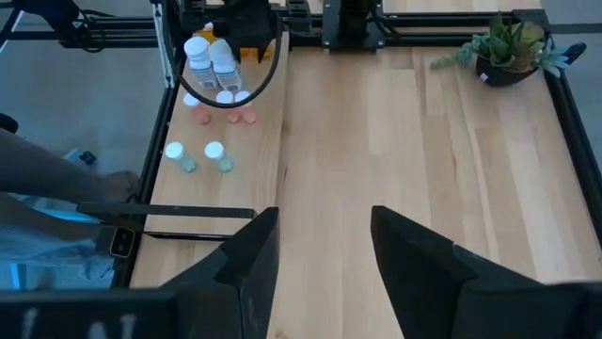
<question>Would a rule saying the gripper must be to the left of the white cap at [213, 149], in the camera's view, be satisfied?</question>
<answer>No</answer>
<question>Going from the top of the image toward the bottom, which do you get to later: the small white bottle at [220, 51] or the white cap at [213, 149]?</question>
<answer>The white cap</answer>
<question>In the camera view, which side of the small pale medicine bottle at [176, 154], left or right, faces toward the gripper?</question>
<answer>Right</answer>
